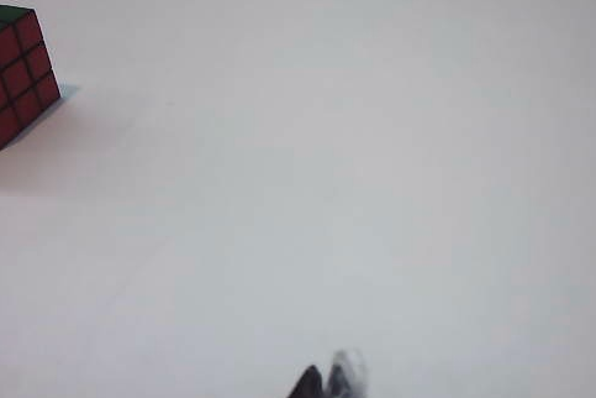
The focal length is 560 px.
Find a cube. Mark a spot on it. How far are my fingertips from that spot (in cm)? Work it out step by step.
Where the fingertips would meet: at (327, 374), depth ≈ 9.6 cm
Cube: at (17, 83), depth ≈ 30.6 cm
Ahead = object depth - fingertip depth = 30.6 - 9.6 = 21.0 cm
Right of the fingertips ≈ -18.8 cm
Down from the fingertips ≈ -7.6 cm
Total distance = √(ahead² + right² + down²) = √(21.0² + (-18.8)² + (-7.6)²) = 29.2 cm
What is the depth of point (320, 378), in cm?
21.4
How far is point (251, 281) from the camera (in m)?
0.248
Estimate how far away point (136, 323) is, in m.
0.227
